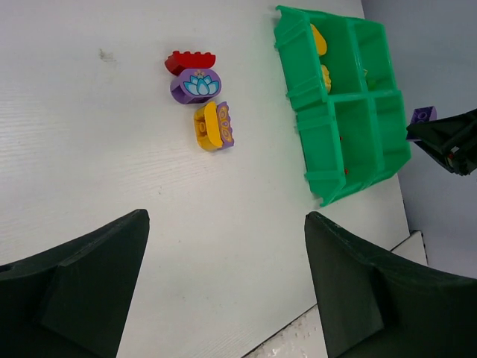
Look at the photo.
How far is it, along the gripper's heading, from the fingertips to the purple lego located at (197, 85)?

256 mm more.

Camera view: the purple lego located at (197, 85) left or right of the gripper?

Left, I think.

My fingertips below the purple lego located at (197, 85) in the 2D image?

Yes.

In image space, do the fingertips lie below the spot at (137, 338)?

No.

